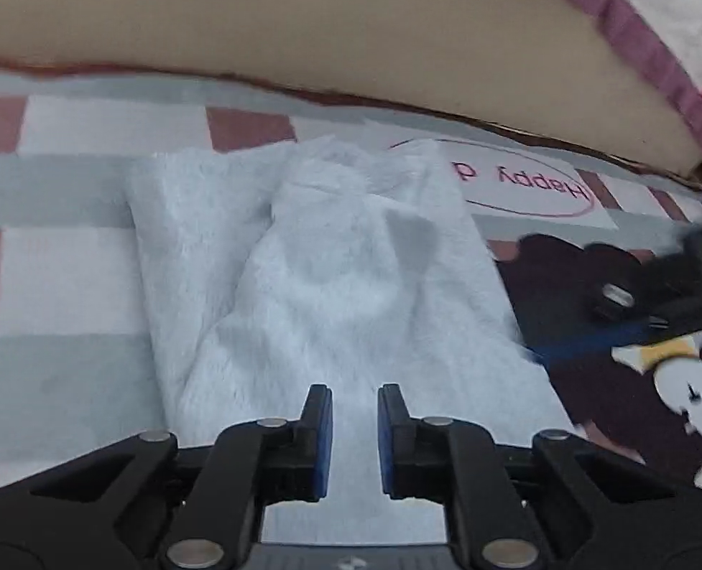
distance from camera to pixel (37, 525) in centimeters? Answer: The estimated depth of pixel (37, 525) from the camera is 6.0 cm.
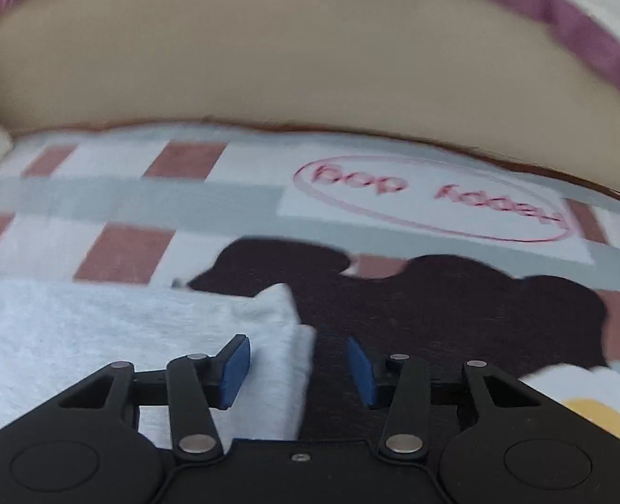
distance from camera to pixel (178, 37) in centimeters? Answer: The estimated depth of pixel (178, 37) from the camera is 30.0 cm.
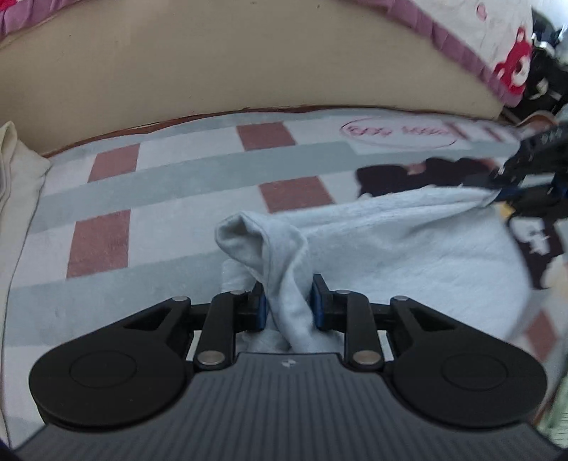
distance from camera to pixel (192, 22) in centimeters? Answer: The estimated depth of pixel (192, 22) from the camera is 26.6 cm.
